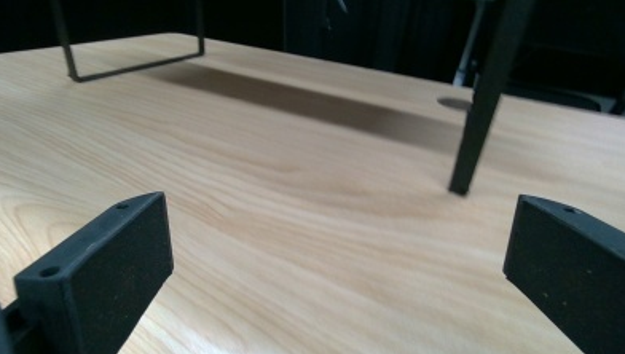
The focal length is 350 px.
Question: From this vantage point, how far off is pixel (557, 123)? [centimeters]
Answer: About 28.0 cm.

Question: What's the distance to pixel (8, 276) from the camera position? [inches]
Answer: About 4.2 in.

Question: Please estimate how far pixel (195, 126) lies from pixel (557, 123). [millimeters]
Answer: About 278 mm.

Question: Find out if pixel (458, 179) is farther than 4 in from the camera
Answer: Yep.

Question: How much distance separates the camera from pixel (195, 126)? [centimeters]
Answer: About 21.7 cm.

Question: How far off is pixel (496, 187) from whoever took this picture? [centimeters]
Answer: About 18.2 cm.

